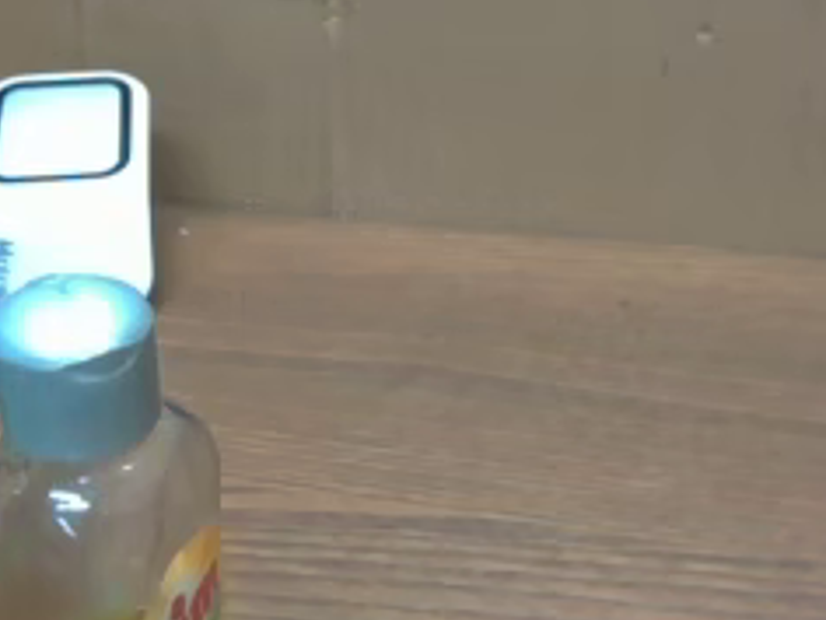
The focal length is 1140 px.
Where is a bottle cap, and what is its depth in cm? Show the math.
Pixel: (71, 324)
Edge pixels: (65, 279), (82, 461)
Size in pixels = √((82 - 65)² + (461 - 279)²) = 183 px
Real size ≈ 3.4 cm
Depth = focal length · real size / size in pixels = 1140 · 3.4 / 183 = 21.2 cm
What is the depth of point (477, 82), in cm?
60.4
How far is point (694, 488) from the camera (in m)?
0.424
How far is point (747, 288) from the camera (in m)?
0.570
